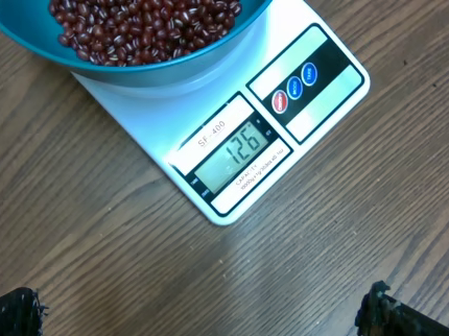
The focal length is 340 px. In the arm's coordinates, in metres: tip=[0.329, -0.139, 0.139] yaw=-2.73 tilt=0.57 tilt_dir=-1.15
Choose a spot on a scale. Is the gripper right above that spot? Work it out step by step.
Scale: pixel (226, 126)
Spot straight below the gripper: (205, 260)
Offset right in the picture ≈ 0.013 m
Offset up in the picture ≈ 0.089 m
Picture right, in the arm's axes = (cos(yaw), sin(yaw)) = (cos(-2.73), sin(-2.73)) = (-0.916, -0.400)
Picture up, in the arm's axes = (-sin(yaw), cos(yaw)) = (0.400, -0.916)
Move = offset right × picture right + offset up × picture up = 0.013 × (-0.916, -0.400) + 0.089 × (0.400, -0.916) = (0.024, -0.087) m
Target = tip + move = (0.329, -0.139) + (0.024, -0.087) = (0.353, -0.226) m
Length of the move = √(0.024² + (-0.087)²) = 0.090 m
Lined up (within 0.02 m)? 0.090 ≥ 0.02, so no
